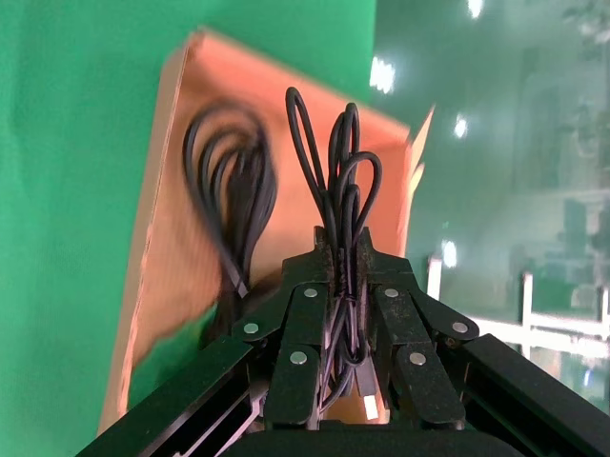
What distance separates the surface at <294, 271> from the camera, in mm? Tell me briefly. From where the picture was taken, the surface at <294, 271> is about 127 mm away.
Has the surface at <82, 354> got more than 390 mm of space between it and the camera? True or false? false
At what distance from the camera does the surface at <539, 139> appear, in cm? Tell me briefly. The estimated depth of the surface at <539, 139> from the camera is 211.4 cm.
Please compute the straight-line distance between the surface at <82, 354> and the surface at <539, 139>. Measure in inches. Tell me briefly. The straight-line distance between the surface at <82, 354> and the surface at <539, 139> is 93.4 in.
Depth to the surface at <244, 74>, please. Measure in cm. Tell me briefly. Along the camera's viewing axis, the surface at <244, 74> is 26.5 cm out.
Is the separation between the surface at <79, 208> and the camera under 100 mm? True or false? false
